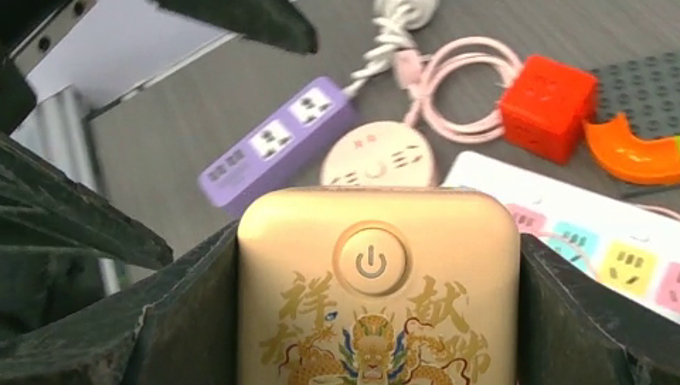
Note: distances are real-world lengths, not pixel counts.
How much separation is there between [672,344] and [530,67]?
0.449m

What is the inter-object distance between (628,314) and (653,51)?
519 mm

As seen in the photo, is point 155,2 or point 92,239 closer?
point 92,239

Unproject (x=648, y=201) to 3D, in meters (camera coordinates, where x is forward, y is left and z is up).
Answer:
(0.467, -0.246, -0.008)

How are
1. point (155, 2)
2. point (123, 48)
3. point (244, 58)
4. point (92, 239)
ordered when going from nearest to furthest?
point (92, 239) → point (155, 2) → point (244, 58) → point (123, 48)

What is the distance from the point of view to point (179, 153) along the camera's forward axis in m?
0.666

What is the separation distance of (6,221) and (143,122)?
0.525m

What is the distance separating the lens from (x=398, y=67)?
22.99 inches

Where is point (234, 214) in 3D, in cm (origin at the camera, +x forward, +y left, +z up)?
(58.6, 9.7, -2.0)

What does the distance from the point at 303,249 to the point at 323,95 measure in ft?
1.586

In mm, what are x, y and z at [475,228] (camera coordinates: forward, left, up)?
(116, -26, -7)

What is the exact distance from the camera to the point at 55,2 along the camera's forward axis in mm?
232

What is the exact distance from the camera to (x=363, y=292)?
0.118m

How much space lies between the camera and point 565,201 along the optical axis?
18.18 inches

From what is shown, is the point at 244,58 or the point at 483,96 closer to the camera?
the point at 483,96

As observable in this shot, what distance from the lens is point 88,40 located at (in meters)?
0.741

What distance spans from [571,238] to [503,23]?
9.93 inches

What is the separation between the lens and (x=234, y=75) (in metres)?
0.690

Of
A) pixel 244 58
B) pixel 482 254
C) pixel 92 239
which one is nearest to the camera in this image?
pixel 482 254

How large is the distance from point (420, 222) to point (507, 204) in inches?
14.91

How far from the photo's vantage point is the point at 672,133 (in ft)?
1.556

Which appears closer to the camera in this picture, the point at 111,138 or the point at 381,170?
the point at 381,170

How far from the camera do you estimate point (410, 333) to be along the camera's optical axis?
0.383 ft
